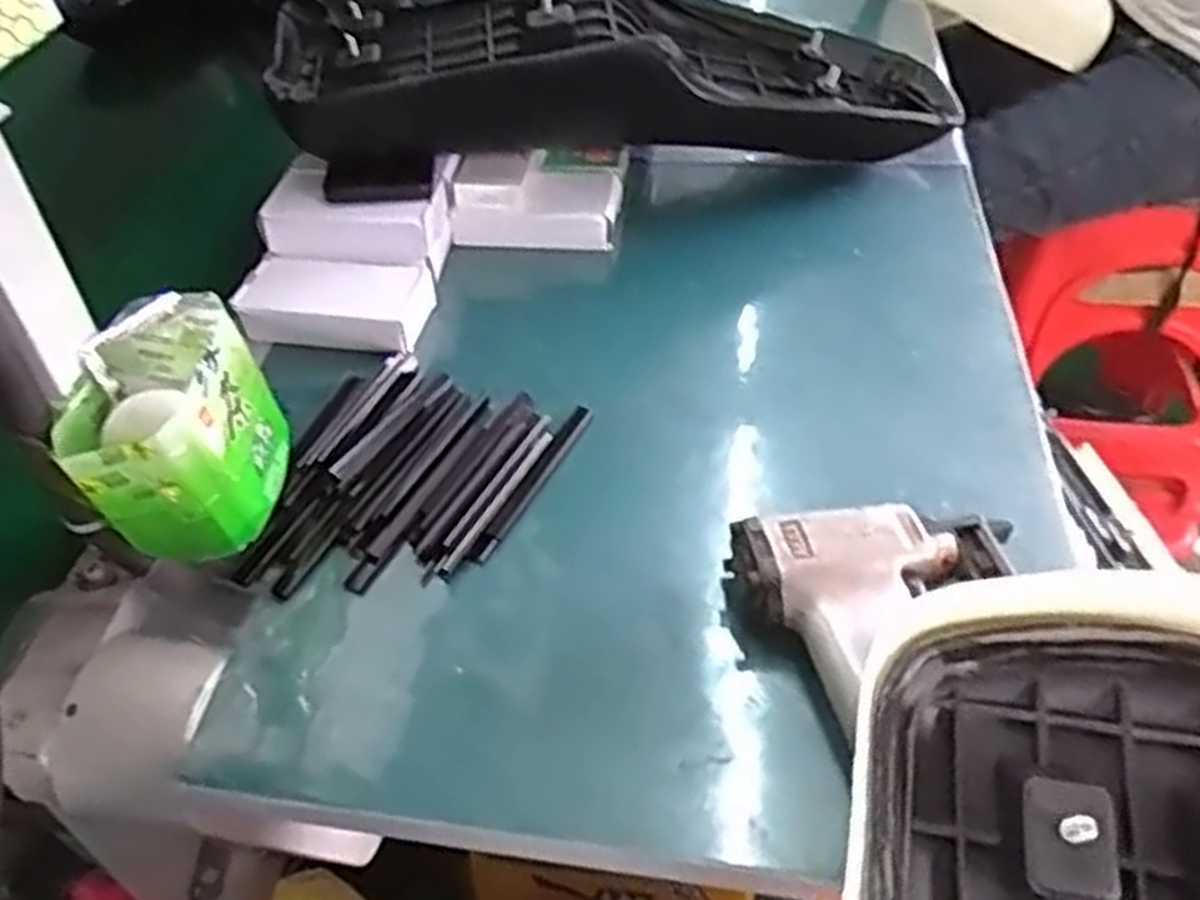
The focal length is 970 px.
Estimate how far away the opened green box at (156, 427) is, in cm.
49.3
